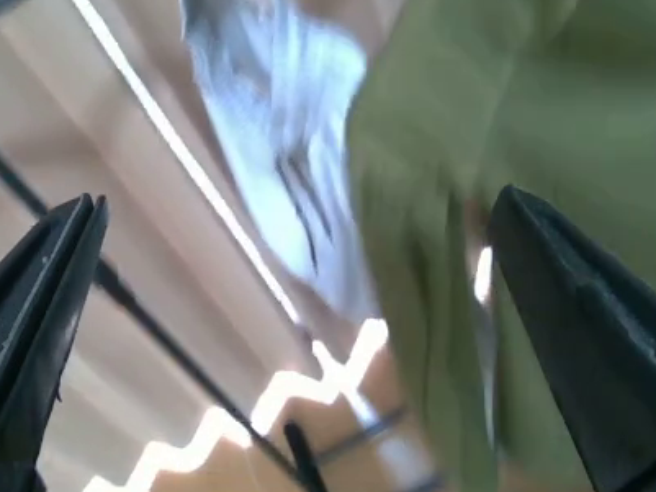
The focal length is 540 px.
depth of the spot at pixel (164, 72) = 28.2 inches
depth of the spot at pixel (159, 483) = 50.6 inches
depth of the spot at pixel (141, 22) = 25.9 inches
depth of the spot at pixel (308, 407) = 51.0 inches
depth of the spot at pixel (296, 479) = 46.7 inches
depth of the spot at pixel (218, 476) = 49.1 inches
